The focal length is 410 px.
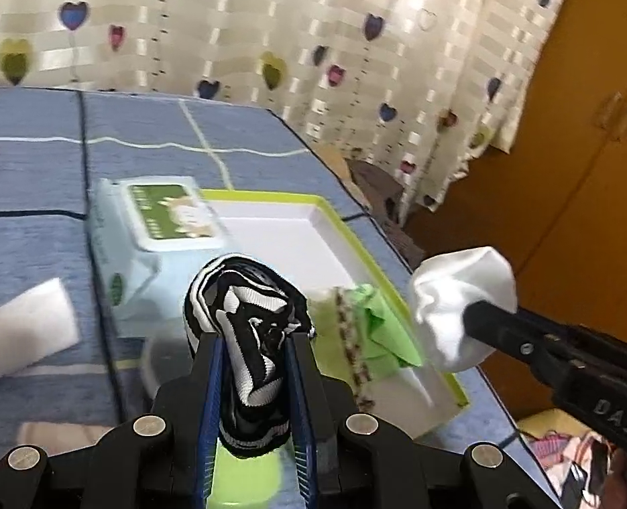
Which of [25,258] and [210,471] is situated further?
[25,258]

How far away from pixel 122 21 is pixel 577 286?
1.12 m

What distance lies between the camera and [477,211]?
3.584ft

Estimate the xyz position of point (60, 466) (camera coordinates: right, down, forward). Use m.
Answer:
(-0.049, 0.044, 0.063)

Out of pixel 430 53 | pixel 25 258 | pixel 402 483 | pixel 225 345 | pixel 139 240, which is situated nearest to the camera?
pixel 402 483

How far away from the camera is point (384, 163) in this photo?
3.572 feet

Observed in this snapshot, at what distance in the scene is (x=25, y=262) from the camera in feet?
0.89

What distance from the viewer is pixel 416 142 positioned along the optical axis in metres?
1.03

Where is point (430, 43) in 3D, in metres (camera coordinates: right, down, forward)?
(0.287, -0.481, 0.843)

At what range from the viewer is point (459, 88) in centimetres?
93.2

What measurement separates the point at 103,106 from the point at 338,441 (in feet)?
1.90

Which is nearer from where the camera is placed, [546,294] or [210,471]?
[210,471]

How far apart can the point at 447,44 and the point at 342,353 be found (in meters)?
0.82

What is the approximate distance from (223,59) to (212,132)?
20.3 centimetres

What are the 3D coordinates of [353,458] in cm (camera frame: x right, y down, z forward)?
(0.9, 4.1, 7.5)

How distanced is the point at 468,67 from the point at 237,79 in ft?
1.88

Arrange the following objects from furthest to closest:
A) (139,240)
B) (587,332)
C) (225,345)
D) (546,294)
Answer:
(546,294) → (139,240) → (587,332) → (225,345)

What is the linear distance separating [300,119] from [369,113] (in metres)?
0.22

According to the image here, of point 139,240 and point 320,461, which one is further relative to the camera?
point 139,240

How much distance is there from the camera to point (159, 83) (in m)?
0.67

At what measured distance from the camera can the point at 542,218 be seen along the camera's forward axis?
946mm

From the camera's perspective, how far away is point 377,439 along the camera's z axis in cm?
7.6

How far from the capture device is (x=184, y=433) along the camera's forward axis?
0.08 m
